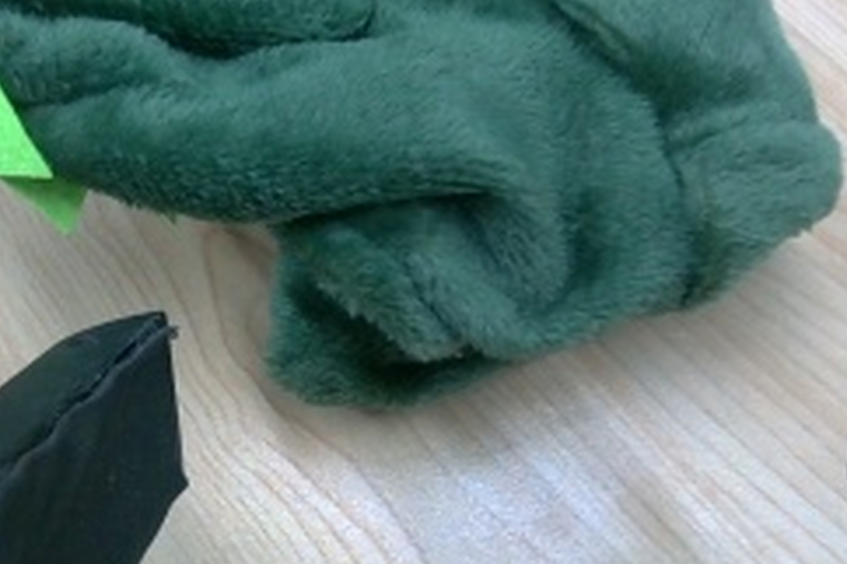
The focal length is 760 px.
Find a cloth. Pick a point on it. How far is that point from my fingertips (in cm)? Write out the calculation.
Where the fingertips would meet: at (510, 338), depth ≈ 11.2 cm
Cloth: at (411, 103), depth ≈ 11.4 cm
Forward = object depth - fingertip depth = 11.4 - 11.2 = 0.2 cm
Right of the fingertips ≈ -1.5 cm
Down from the fingertips ≈ -3.5 cm
Total distance = √(forward² + right² + down²) = √(0.2² + (-1.5)² + (-3.5)²) = 3.8 cm
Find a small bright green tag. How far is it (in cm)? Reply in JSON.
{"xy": [12, 152], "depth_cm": 11.3}
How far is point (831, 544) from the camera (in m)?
0.139
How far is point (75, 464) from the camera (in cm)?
6.8
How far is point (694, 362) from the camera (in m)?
0.154
